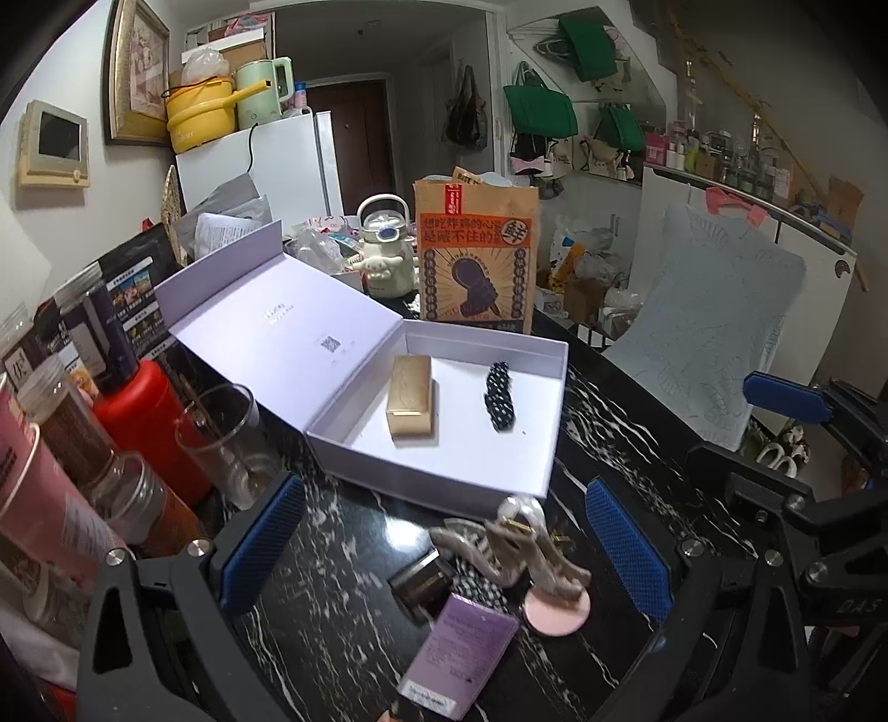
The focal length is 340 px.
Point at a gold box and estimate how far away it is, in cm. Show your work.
Location: (411, 394)
Endpoints: (388, 396), (433, 396)
Size in pixels = 433 - 388 = 45 px
Real size ≈ 4.7 cm
Depth = focal length · real size / size in pixels = 340 · 4.7 / 45 = 35.5 cm
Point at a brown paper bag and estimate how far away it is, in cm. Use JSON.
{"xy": [476, 234], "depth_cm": 38.8}
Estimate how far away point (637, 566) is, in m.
0.069
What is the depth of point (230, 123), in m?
0.664
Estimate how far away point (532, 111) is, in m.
1.425
